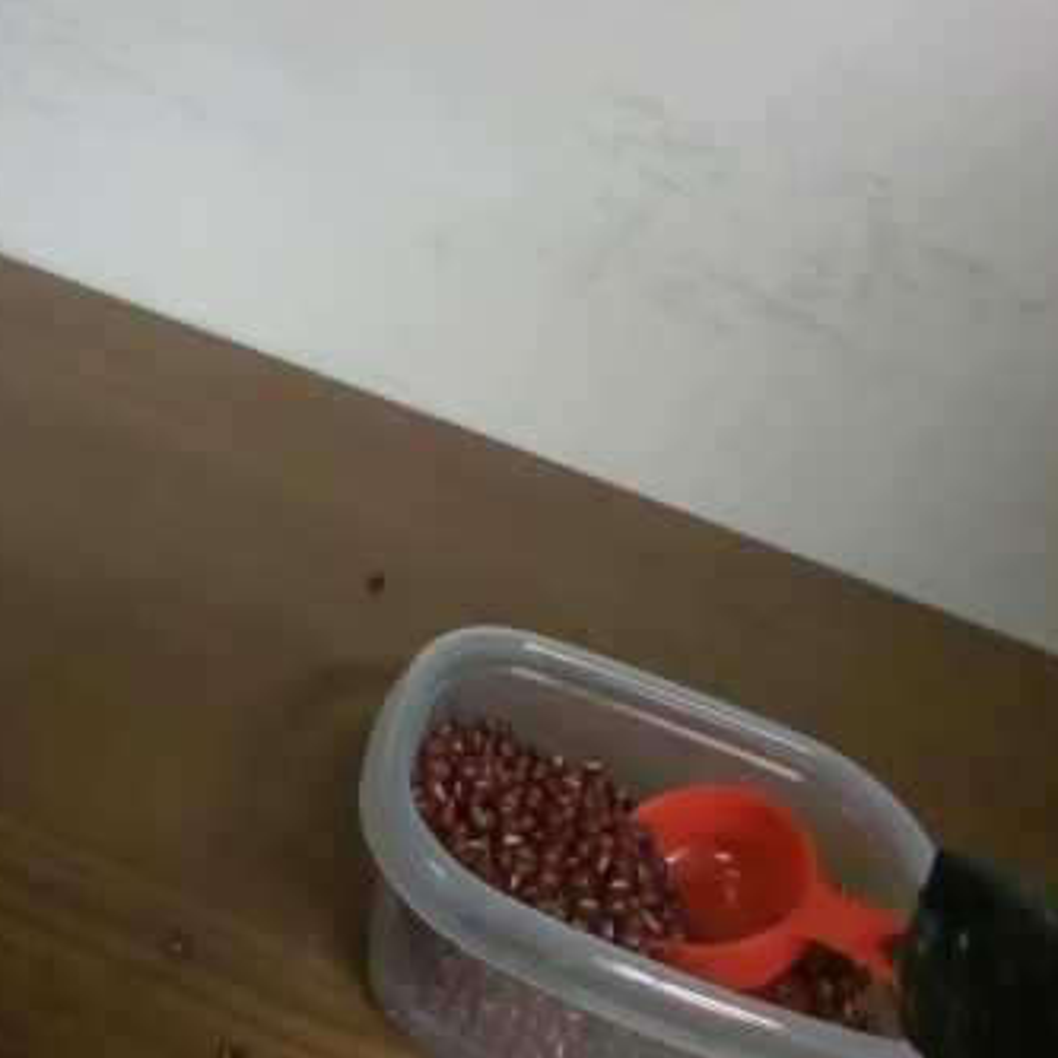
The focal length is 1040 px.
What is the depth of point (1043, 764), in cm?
51.0
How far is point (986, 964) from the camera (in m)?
0.082
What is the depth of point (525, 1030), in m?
0.253
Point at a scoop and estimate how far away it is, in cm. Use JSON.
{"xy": [764, 907], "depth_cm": 28.7}
